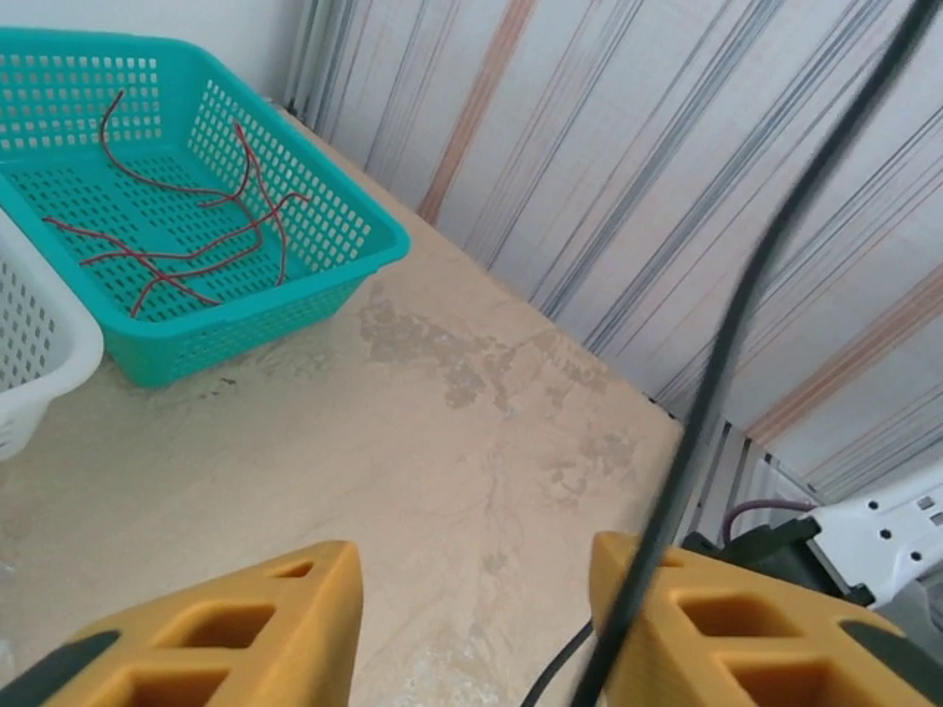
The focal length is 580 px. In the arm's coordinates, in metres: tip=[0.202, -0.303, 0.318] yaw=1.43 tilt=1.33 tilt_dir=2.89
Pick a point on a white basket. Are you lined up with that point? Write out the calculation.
White basket: at (50, 339)
Spot straight below the gripper: below the image
Error right in the image ≈ -0.170 m
Error up in the image ≈ 0.201 m
Image right, in the arm's axes = (cos(yaw), sin(yaw)) = (cos(1.43), sin(1.43)) = (0.140, 0.990)
Image up, in the arm's axes = (-sin(yaw), cos(yaw)) = (-0.990, 0.140)
Move = error right * image right + error up * image up = -0.170 * (0.140, 0.990) + 0.201 * (-0.990, 0.140) = (-0.223, -0.140) m
Goal = tip + move = (0.202, -0.303) + (-0.223, -0.140) = (-0.021, -0.443) m
Length of the move = sqrt((-0.223)^2 + (-0.140)^2) = 0.263 m
Lined up (within 0.02 m)? 0.263 >= 0.02, so no
